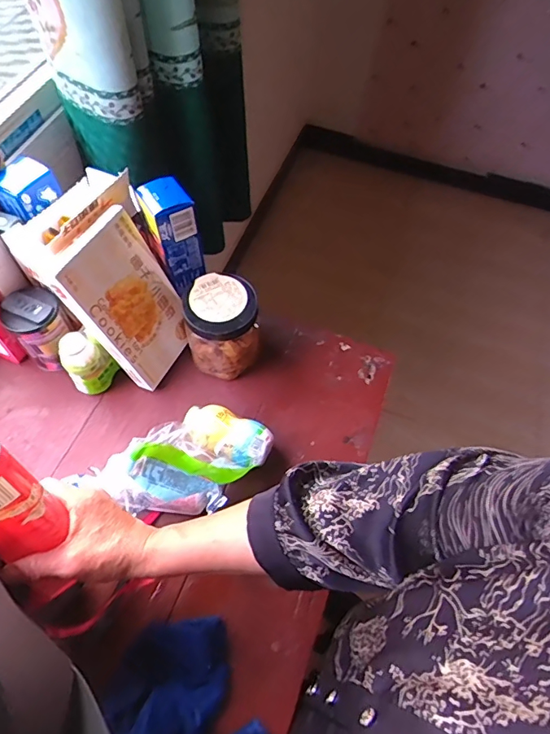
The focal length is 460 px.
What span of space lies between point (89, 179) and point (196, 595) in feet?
1.656

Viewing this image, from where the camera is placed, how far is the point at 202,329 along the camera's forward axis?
0.529 m

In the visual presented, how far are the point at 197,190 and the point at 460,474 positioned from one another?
688mm

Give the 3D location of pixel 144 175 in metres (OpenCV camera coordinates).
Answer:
(-0.204, -0.300, 0.725)

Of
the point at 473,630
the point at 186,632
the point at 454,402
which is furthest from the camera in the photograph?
the point at 454,402

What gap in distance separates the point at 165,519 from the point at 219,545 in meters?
0.162

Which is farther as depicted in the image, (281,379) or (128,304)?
(281,379)

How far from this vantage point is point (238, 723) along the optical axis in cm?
45.1

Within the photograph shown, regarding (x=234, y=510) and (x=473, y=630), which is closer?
(x=473, y=630)

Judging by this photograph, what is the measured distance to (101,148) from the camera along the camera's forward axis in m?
0.667

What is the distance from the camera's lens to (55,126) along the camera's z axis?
68.2 centimetres

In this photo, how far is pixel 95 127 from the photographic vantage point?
64.1cm

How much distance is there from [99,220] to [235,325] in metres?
0.183

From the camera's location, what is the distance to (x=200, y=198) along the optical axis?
847 millimetres

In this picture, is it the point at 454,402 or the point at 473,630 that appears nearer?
the point at 473,630

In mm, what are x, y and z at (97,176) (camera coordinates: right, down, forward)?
(-219, -234, 570)

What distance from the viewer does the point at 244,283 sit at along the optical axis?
56.0 centimetres

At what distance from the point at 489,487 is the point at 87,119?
2.192 feet

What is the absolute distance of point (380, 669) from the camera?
0.919 ft

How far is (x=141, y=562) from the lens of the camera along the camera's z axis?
1.294ft

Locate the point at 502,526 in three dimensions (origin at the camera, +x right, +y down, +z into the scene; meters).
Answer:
(0.137, 0.096, 0.279)

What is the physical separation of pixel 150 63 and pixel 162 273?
0.307 meters

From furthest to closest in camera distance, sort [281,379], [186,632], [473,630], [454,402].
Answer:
[454,402] > [281,379] > [186,632] > [473,630]
